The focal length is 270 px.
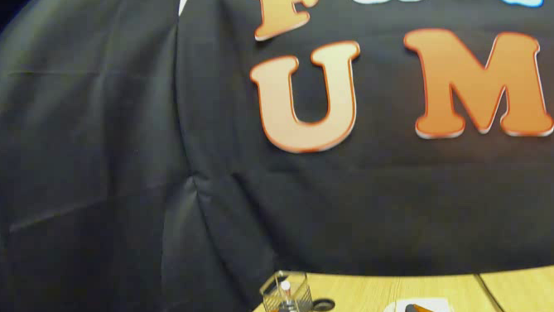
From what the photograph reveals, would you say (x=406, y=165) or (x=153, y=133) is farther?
(x=153, y=133)

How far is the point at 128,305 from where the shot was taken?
52.4 centimetres

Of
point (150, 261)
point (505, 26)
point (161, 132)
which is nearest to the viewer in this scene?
point (505, 26)

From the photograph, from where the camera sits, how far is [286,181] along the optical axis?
0.731 metres

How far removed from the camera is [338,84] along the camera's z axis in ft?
2.048

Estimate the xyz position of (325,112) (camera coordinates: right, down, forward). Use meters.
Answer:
(0.120, -0.126, 0.660)

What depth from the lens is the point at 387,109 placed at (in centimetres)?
58.1

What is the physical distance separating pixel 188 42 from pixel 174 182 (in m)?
0.564

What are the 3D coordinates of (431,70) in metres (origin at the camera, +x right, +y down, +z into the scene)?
(0.342, -0.241, 0.512)

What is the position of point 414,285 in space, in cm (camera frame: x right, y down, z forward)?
(29.6, 32.6, 46.3)

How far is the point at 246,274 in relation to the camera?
83.7 centimetres

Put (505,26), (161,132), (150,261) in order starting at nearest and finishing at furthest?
(505,26), (150,261), (161,132)

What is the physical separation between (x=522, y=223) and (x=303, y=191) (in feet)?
1.987

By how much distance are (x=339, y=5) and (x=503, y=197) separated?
0.715m

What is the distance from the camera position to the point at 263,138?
0.752m

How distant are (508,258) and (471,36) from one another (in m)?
0.675

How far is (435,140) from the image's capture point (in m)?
0.531

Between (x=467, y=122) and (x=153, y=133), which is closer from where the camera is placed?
(x=467, y=122)

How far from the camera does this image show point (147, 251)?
652 mm

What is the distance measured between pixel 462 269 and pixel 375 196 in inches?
13.61

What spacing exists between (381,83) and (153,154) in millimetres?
687

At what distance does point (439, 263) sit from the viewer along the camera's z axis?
54.7 cm
